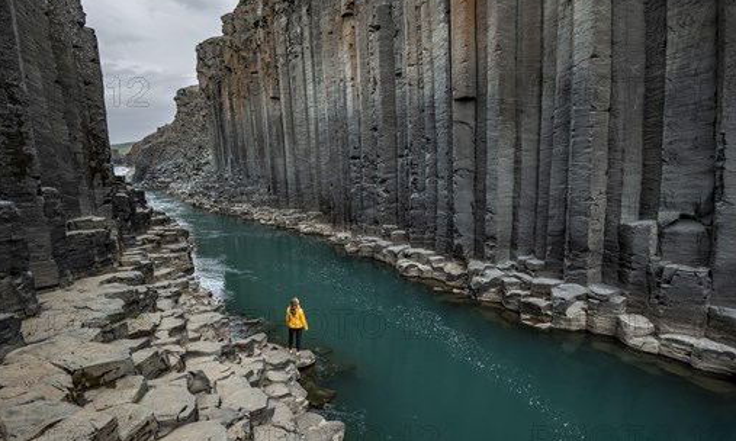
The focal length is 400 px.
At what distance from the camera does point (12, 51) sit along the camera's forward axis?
8.70 m

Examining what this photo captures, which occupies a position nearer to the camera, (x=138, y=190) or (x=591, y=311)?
(x=591, y=311)

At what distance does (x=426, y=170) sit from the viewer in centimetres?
1720

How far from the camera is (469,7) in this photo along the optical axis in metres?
14.2

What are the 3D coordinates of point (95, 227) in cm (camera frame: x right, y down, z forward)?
(-808, 19, 1222)

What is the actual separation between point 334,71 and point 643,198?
64.4 feet

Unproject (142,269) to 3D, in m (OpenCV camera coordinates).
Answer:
(-7.05, 1.53, 12.88)

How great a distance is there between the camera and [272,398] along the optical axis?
7566 mm

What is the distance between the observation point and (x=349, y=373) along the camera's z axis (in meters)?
9.48

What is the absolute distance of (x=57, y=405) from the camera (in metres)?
4.78

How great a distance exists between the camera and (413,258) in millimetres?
17222

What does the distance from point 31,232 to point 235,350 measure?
5075 millimetres

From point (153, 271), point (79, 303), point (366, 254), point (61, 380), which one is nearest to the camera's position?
point (61, 380)

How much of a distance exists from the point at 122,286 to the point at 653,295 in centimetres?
1272

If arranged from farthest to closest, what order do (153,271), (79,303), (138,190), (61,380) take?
(138,190) → (153,271) → (79,303) → (61,380)

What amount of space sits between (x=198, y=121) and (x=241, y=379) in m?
73.1

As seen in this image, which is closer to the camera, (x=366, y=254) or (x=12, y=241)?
(x=12, y=241)

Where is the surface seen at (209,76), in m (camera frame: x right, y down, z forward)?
(-20.59, -18.91, 53.17)

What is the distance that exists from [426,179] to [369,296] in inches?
224

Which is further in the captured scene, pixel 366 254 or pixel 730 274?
pixel 366 254

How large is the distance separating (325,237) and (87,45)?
1512 cm

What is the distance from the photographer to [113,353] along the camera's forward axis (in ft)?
20.0

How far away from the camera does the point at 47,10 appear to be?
40.1ft
